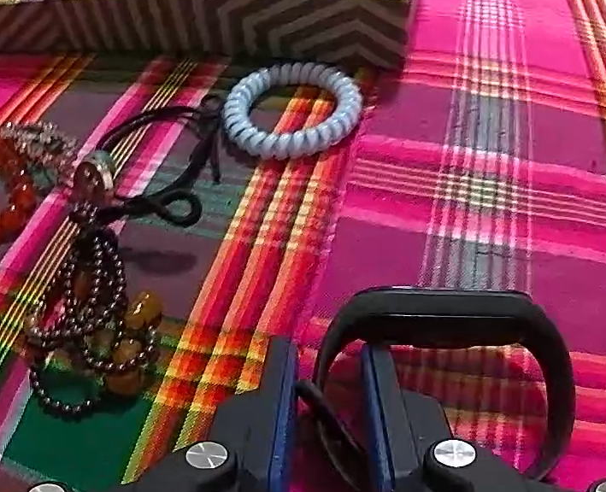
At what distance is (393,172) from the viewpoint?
6.99 inches

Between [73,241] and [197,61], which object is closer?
[73,241]

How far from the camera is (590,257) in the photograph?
0.151 m

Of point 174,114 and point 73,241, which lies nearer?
point 73,241

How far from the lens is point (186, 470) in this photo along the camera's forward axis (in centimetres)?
7.6

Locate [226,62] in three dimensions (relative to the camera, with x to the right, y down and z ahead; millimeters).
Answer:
(-35, -83, 227)

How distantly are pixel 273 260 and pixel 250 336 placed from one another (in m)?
0.026

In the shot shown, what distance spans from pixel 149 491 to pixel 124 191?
0.130 metres

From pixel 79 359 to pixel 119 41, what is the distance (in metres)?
0.165

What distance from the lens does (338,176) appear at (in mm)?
178

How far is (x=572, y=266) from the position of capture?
14.9 centimetres

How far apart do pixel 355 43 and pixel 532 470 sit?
0.173 metres

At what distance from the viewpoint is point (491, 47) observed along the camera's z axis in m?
0.227

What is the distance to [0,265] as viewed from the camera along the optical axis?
162 millimetres

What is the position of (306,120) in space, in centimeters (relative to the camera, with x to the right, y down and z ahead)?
(0.1, -4.8, 19.7)

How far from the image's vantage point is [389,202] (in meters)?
0.170

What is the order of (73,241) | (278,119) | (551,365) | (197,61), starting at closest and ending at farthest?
(551,365)
(73,241)
(278,119)
(197,61)

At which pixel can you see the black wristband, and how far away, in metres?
[533, 332], 0.117 metres
